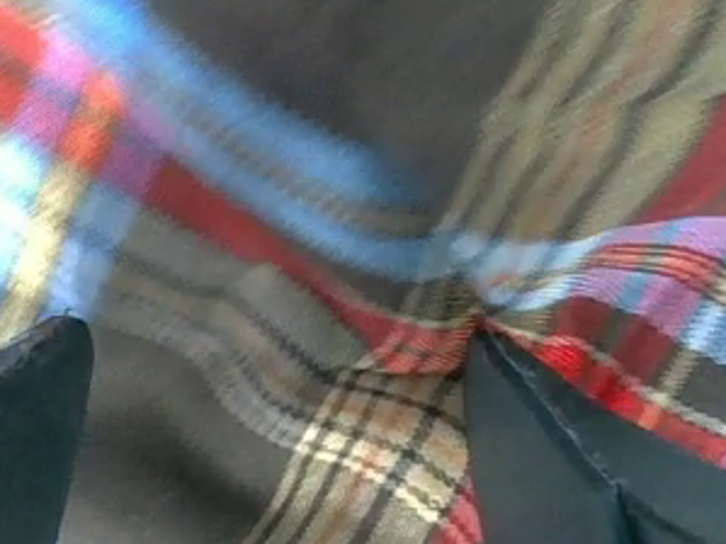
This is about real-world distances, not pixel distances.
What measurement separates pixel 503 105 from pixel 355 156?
2.0 centimetres

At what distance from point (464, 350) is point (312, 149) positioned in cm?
4.0

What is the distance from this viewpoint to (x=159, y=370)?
154 millimetres

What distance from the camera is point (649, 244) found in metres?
0.125

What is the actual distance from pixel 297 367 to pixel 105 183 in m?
0.040

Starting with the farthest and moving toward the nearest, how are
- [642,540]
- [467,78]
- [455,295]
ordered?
[455,295] → [467,78] → [642,540]

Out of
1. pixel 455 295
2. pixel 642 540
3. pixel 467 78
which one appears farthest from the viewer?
pixel 455 295

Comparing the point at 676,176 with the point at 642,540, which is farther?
the point at 676,176

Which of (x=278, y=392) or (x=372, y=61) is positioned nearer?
(x=372, y=61)

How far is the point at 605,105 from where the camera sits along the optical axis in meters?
0.111

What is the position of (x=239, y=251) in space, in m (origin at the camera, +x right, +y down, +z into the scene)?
(-0.018, -0.003, 0.141)

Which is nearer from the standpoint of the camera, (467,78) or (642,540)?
(642,540)

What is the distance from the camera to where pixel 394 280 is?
13.2 cm

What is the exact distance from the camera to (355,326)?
141 mm

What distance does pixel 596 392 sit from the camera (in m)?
0.139

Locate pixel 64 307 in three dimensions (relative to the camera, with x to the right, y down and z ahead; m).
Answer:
(-0.048, 0.006, 0.151)

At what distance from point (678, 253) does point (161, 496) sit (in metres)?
0.088

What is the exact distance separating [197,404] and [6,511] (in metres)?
0.044

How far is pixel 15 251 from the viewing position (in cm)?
14.9

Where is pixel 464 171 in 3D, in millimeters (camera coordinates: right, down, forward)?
(13, -13, 119)

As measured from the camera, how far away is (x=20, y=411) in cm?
11.9

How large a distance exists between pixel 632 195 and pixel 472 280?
0.024m

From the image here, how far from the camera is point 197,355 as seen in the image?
15.2cm
